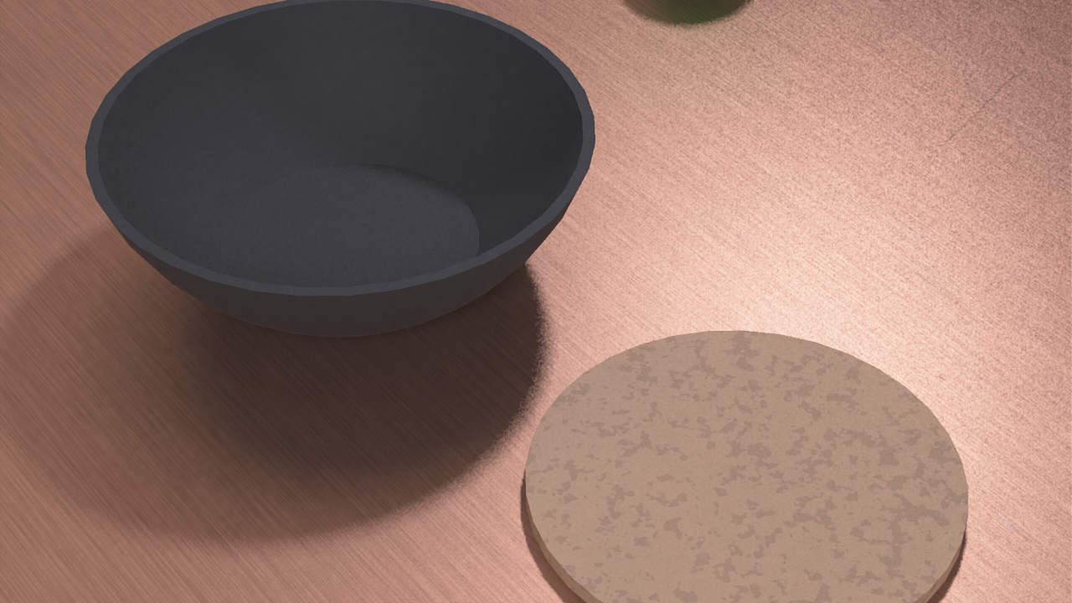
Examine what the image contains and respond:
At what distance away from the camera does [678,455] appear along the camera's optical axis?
1.533 ft

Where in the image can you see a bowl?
(341, 161)

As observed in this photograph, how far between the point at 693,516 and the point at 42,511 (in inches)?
5.68

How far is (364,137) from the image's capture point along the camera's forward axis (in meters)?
0.551

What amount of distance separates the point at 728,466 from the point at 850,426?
32mm

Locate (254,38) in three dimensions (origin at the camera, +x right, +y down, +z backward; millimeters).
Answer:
(-74, -69, -544)

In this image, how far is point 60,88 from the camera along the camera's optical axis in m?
0.584

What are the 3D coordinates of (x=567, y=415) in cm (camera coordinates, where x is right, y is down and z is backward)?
(0.7, 2.6, -47.7)

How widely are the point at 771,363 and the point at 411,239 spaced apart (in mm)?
99

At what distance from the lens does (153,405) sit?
486 millimetres

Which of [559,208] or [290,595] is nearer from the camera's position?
[290,595]

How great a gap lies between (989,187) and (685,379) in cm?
11.6

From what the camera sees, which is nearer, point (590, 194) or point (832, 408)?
point (832, 408)

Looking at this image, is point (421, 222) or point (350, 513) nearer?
point (350, 513)

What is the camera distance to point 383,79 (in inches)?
21.71

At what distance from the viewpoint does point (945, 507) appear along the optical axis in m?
0.455

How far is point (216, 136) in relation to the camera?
539mm

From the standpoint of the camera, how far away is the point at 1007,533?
45.4cm
